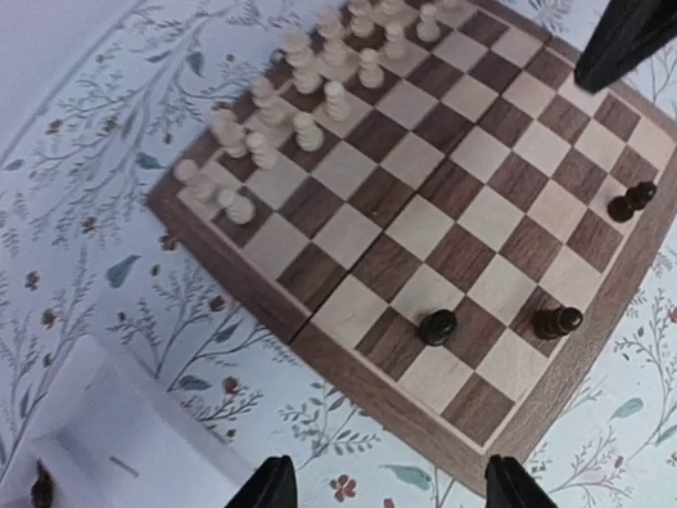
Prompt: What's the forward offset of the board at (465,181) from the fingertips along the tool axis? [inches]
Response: 7.4 inches

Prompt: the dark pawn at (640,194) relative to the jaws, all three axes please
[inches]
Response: Right 5.5 inches, up 1.0 inches, forward 5.8 inches

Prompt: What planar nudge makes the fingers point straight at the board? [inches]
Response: Right 1.7 inches, up 0.7 inches

